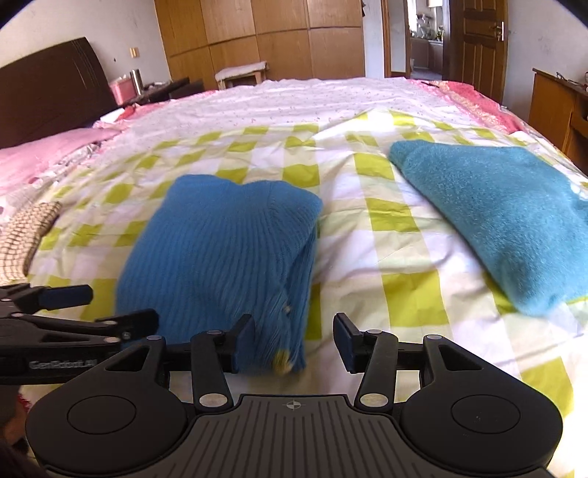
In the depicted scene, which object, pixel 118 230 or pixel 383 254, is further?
pixel 118 230

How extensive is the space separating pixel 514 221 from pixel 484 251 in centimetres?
4.4

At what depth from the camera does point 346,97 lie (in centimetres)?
69.8

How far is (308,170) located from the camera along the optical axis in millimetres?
386

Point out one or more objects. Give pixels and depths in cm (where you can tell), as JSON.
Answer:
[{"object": "beige woven cloth", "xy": [22, 239]}, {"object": "folded teal fuzzy garment", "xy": [496, 213], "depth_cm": 18.7}, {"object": "blue ribbed knit garment", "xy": [220, 250], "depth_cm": 21.7}]

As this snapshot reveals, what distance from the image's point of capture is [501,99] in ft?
4.970

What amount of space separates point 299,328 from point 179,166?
40.8cm

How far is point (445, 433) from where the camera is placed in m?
0.041

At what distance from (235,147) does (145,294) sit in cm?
35.0

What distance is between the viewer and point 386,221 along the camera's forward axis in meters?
0.279

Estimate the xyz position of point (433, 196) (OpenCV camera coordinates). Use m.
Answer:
(0.160, -0.065, 0.283)

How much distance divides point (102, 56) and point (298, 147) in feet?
5.881

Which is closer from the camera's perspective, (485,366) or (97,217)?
(485,366)

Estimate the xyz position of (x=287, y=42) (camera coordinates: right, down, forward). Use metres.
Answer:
(-0.060, -1.644, 1.685)

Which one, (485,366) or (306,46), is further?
(306,46)

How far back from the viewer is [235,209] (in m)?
0.262

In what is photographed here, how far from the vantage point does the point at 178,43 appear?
5.505 feet

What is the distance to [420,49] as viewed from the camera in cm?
385.0
